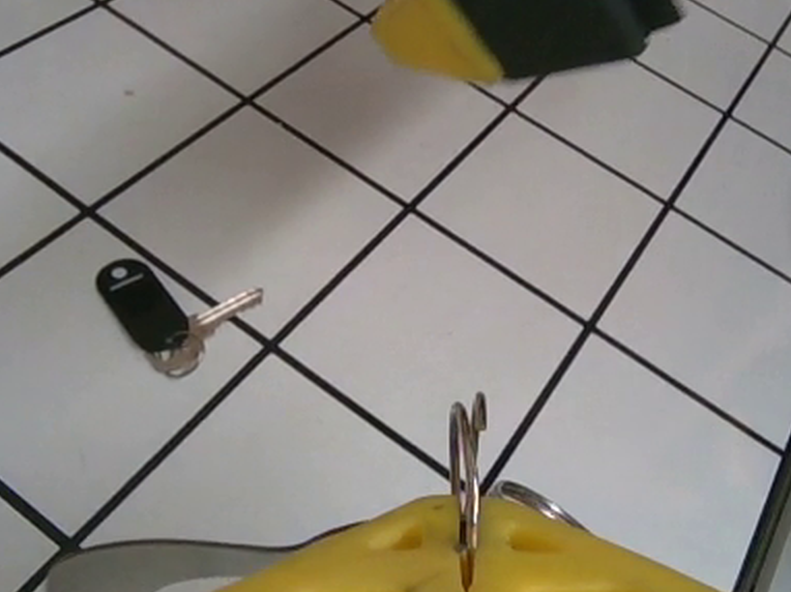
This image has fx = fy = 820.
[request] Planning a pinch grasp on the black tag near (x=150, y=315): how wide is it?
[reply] 2.0 cm
